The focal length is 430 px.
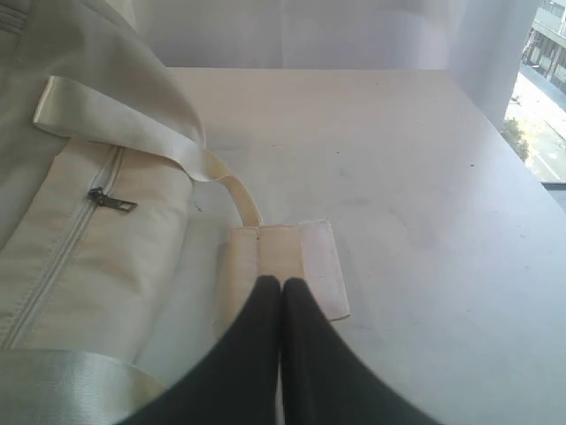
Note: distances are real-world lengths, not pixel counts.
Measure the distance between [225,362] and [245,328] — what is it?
0.012 metres

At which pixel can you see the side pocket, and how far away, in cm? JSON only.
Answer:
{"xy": [89, 230], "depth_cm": 28.8}

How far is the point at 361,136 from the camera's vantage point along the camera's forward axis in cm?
52.9

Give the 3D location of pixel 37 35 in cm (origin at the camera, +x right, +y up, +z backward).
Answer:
(-18.4, 11.9, -33.2)

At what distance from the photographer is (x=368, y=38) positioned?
2.396ft

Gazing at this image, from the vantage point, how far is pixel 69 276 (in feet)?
0.858

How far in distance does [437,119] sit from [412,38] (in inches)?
8.80

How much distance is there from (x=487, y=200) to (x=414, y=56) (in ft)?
1.301

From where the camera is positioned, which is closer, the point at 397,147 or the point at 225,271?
the point at 225,271

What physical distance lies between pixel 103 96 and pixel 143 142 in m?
0.046

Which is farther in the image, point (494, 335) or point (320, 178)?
point (320, 178)

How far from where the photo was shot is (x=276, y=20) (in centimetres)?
72.4

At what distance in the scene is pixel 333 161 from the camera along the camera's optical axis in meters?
0.482

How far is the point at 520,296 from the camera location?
0.331 metres

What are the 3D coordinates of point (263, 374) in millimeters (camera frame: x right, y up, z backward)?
(-3, -30, -73)

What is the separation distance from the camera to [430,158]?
0.492 m

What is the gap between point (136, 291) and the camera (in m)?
0.272
